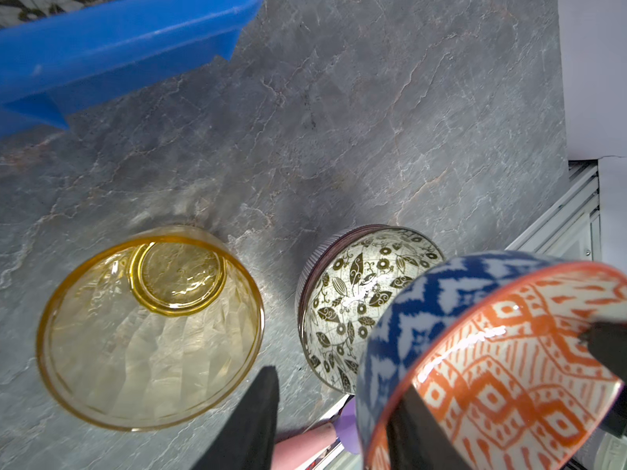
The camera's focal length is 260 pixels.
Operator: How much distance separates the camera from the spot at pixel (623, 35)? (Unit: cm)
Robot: 27.9
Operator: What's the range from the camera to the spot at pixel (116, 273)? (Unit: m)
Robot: 0.181
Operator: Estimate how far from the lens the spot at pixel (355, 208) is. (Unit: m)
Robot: 0.248
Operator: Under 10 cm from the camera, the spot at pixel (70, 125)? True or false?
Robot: false
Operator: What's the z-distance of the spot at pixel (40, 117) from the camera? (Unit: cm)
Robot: 12.8
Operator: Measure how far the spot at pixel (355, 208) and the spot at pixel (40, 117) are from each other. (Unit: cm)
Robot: 20.6
